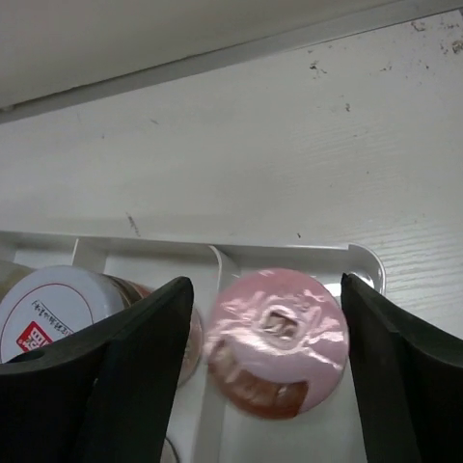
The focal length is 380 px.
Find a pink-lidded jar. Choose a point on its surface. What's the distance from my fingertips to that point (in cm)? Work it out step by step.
Where the fingertips would meet: at (266, 283), depth ~ 14.9 cm
Pink-lidded jar: at (276, 341), depth ~ 11.7 cm
Forward = object depth - fingertip depth = 11.7 - 14.9 = -3.2 cm
Right of the fingertips ~ 0.4 cm
Down from the fingertips ~ 1.4 cm
Distance = sqrt(forward**2 + right**2 + down**2) = sqrt((-3.2)**2 + 0.4**2 + 1.4**2) = 3.5 cm
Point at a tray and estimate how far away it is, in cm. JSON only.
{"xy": [210, 431], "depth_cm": 21.7}
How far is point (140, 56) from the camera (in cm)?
31.0
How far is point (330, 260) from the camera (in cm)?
22.1
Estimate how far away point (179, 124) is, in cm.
29.3
